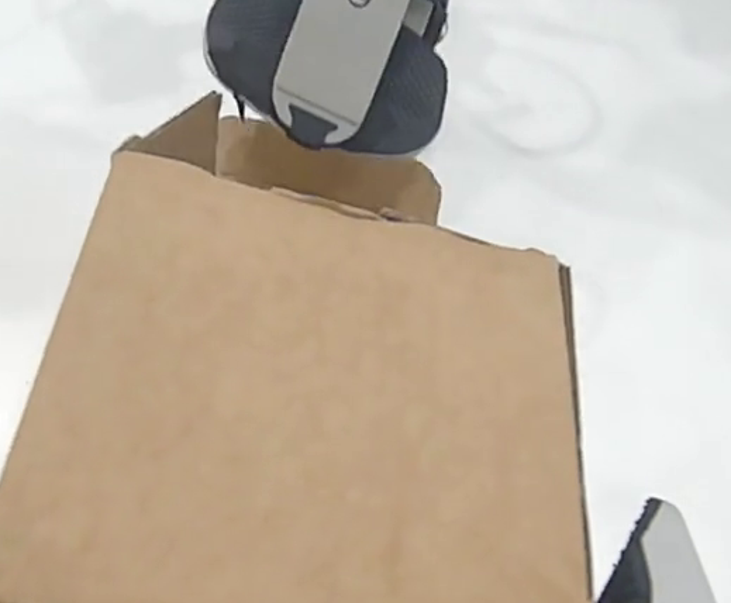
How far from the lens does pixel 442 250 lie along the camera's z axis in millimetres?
123

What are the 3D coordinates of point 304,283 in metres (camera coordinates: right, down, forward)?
(-0.010, -0.003, 0.110)

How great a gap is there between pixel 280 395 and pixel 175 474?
0.020 m

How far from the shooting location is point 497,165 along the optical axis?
0.285 metres

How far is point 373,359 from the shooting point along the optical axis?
0.335ft

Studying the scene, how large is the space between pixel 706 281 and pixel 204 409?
0.239 metres

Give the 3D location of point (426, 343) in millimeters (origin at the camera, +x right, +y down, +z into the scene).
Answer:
(9, 6, 107)

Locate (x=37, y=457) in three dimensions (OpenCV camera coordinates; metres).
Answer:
(-0.040, 0.018, 0.078)

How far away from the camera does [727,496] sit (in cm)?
20.9

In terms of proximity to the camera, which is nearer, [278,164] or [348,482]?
[348,482]

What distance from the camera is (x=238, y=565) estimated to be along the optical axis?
7.4cm

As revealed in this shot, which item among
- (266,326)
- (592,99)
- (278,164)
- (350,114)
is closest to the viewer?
(266,326)

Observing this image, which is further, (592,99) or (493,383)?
(592,99)

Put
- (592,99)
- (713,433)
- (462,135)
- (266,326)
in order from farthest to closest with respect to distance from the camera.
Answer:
(592,99) → (462,135) → (713,433) → (266,326)

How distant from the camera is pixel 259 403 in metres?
0.092

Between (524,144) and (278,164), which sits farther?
(524,144)

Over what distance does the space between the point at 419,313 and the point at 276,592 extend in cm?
5.2

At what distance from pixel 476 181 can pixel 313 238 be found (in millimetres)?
169

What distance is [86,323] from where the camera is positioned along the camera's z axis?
95mm

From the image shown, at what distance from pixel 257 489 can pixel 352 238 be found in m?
0.051

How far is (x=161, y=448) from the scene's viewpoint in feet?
0.270

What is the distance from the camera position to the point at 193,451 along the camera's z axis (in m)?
0.083

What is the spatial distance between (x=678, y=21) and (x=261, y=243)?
1.216 feet
